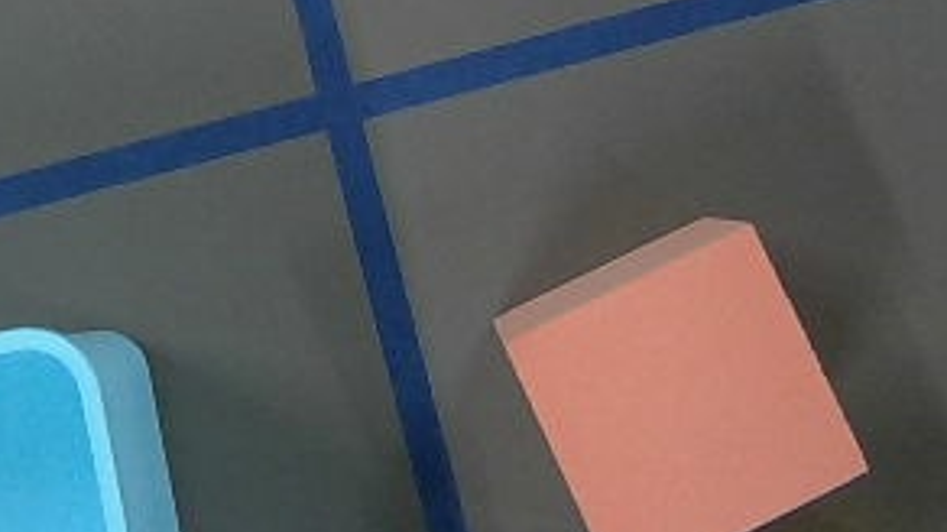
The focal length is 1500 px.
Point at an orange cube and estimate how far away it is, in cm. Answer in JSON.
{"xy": [689, 413], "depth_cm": 33.9}
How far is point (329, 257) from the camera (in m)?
0.403
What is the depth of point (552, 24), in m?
0.407
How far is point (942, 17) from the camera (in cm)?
40.5
